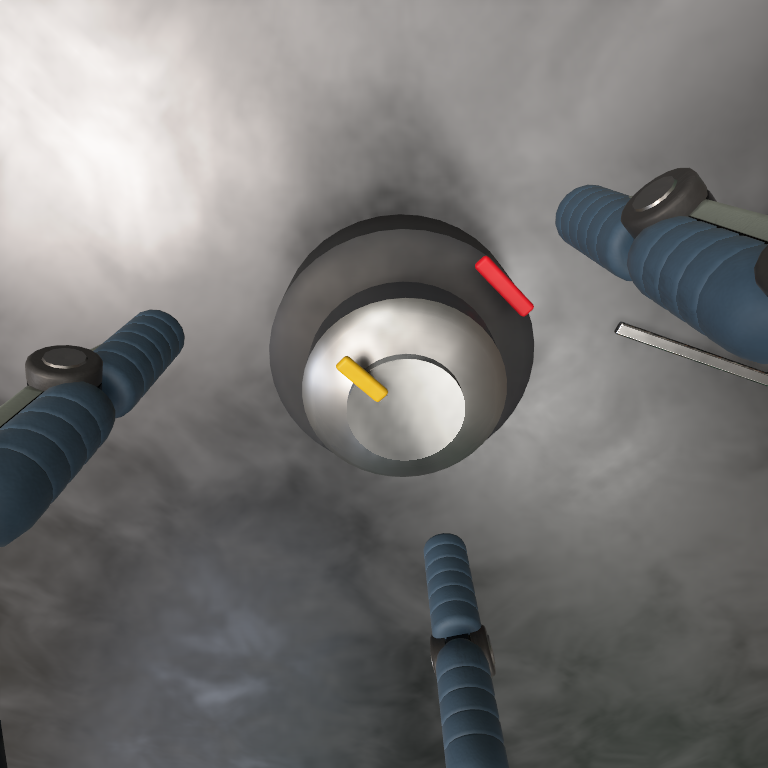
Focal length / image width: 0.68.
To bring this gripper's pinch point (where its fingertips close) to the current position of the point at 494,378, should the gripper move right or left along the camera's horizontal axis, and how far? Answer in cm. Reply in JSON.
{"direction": "right", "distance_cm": 3.6}

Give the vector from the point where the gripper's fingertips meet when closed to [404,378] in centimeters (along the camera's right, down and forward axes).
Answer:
(0.4, -0.2, 1.3)

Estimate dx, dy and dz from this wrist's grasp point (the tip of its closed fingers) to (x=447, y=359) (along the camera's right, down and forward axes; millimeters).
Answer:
(19, -8, 15)

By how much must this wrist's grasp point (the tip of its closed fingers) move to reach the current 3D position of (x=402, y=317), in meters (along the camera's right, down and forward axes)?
(0.003, -0.022, 0.011)

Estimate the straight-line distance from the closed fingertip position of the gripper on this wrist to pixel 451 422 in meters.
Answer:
0.033

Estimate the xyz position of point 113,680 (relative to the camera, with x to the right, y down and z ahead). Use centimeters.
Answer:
(-18.7, 20.5, 36.7)

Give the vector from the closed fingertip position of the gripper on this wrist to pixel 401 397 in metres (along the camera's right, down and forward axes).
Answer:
(0.003, 0.005, 0.017)

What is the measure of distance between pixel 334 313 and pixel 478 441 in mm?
73

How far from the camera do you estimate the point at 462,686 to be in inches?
5.75

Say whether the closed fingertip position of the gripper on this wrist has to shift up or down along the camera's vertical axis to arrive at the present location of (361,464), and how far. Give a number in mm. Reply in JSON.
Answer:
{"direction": "down", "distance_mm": 31}

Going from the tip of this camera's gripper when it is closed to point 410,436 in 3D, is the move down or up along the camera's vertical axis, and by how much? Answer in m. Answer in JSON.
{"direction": "down", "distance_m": 0.019}

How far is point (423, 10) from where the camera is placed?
0.187 m

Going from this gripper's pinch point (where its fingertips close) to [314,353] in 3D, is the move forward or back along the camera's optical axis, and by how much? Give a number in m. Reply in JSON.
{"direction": "forward", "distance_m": 0.021}

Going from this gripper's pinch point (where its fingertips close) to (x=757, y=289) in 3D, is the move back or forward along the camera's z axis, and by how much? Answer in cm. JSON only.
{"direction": "back", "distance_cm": 9.7}

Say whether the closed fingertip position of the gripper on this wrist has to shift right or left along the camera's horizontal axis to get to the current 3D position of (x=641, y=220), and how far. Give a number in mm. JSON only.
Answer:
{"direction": "right", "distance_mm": 45}

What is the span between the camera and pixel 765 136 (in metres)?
0.207

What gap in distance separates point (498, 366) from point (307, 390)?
69 mm

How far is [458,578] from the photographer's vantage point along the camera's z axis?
0.177m

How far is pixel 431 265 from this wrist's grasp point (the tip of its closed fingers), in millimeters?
56

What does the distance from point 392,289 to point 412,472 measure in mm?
72
